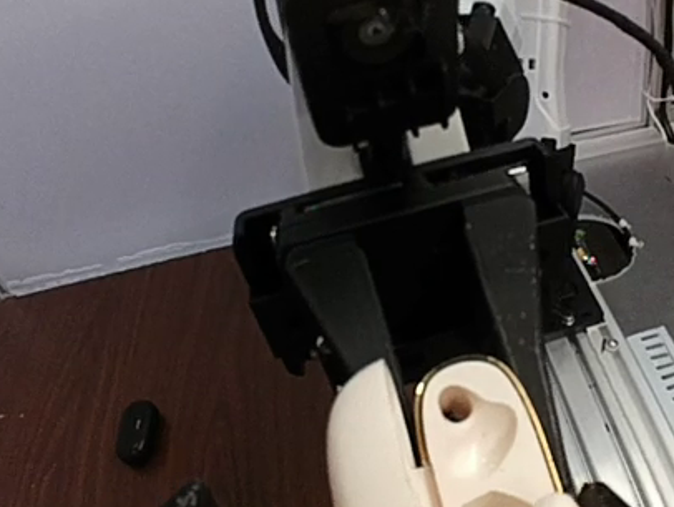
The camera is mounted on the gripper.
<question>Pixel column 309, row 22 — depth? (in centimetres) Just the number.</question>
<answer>10.2</answer>
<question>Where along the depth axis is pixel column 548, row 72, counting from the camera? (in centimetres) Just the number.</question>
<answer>38.7</answer>
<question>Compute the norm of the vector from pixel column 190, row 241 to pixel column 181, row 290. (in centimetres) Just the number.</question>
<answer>12.2</answer>
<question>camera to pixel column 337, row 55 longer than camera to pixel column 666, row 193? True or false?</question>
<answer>False.</answer>
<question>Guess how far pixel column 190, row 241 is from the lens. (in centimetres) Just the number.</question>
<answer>75.3</answer>
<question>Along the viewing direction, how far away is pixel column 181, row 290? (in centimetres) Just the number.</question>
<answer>64.8</answer>
